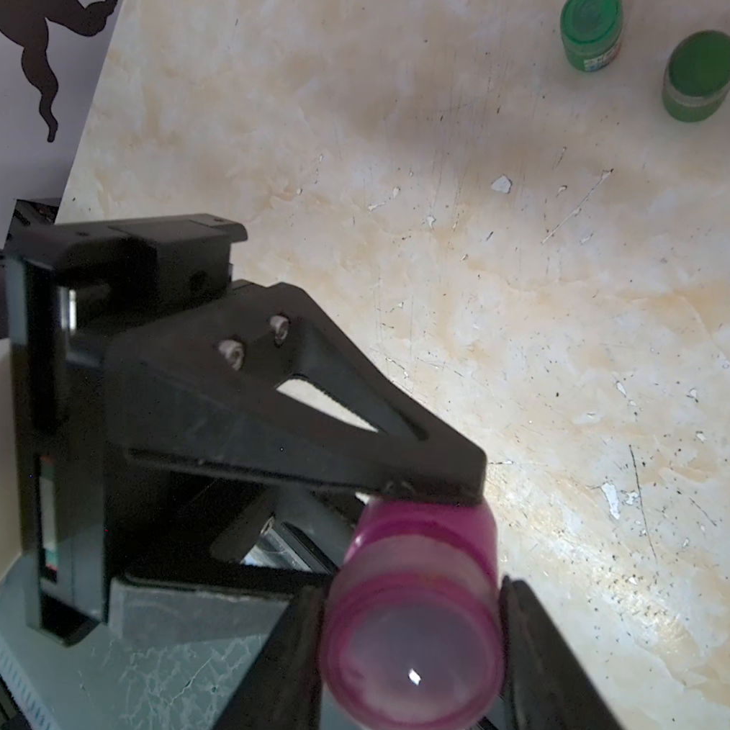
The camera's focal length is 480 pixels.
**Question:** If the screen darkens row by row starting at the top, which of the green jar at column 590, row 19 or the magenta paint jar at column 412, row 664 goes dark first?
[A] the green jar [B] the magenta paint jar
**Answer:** [A] the green jar

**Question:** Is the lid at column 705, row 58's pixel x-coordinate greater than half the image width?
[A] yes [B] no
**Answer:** [A] yes

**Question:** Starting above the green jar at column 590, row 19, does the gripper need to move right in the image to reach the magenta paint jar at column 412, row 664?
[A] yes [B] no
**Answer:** [B] no

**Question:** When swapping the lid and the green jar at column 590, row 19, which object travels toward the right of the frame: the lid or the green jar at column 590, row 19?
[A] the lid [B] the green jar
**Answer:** [B] the green jar

